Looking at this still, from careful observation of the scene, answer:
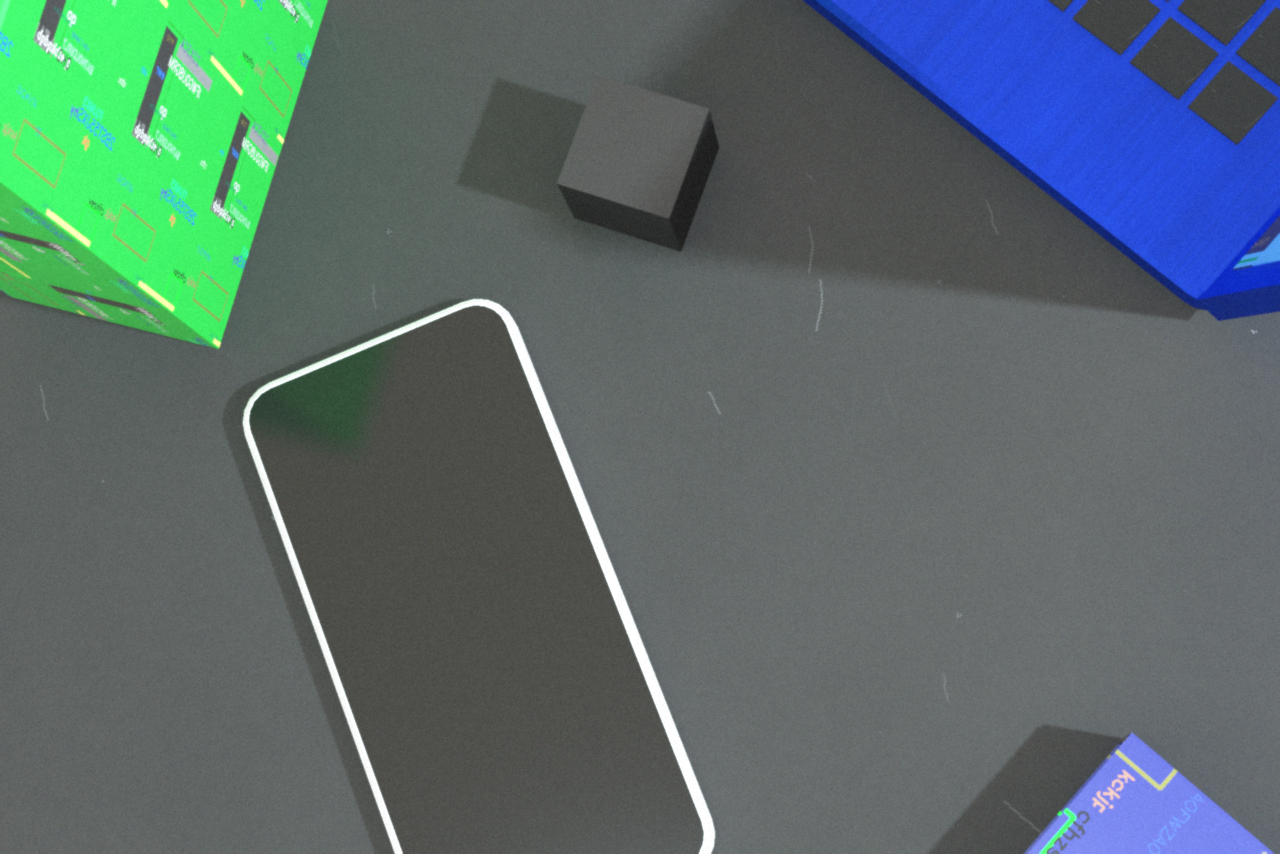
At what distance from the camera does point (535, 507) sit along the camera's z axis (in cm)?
57.3

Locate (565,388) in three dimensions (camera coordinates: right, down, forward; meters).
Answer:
(-0.020, -0.010, 0.587)

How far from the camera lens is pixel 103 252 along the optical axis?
513 millimetres

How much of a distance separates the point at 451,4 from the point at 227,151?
3.22 inches

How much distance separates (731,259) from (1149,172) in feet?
0.361

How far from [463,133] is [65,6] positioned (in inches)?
6.20

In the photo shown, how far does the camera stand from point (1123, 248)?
1.872 ft

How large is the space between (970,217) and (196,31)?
0.204 m

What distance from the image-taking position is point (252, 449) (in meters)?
0.586

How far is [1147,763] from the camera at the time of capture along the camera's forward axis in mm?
528

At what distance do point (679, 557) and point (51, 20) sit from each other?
211mm

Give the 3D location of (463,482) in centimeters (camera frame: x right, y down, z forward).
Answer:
(-4.6, 1.4, 57.7)

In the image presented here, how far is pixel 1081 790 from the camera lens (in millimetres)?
550

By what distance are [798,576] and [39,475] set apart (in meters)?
0.207

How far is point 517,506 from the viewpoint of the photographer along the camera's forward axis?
574 millimetres

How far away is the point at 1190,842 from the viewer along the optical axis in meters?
0.523

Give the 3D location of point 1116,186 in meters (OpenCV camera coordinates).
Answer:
(0.122, -0.062, 0.568)

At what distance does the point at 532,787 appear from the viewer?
1.833 feet
